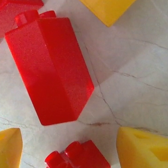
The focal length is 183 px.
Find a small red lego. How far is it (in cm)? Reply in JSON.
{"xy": [75, 165], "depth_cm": 8.5}
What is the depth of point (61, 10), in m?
0.088
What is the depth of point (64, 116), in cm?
6.6
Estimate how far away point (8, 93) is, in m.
0.114
